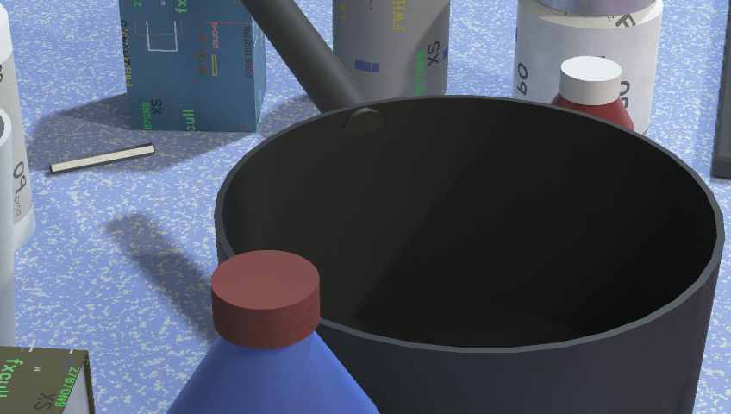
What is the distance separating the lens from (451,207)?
667 millimetres

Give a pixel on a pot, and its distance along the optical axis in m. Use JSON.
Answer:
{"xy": [482, 244], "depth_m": 0.676}

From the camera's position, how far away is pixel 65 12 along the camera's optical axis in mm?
1026

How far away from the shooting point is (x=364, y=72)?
864mm

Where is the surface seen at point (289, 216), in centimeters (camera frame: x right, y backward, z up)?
(-3.4, -62.9, -0.4)

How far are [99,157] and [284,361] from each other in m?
0.46

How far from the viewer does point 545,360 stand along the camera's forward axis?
0.47m

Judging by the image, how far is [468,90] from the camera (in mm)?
913

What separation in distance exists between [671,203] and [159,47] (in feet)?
1.18

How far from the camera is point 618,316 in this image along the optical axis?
650mm

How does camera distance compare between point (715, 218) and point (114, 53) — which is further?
point (114, 53)

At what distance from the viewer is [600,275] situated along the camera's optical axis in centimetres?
65.1

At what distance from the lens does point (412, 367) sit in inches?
18.79

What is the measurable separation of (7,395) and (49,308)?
0.12 metres

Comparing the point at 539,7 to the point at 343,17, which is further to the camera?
the point at 343,17

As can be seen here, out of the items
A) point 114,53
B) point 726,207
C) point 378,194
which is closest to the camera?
point 378,194

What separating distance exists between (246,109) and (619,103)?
25.0 centimetres

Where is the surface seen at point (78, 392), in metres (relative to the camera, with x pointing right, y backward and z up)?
(-0.123, -0.602, -0.079)
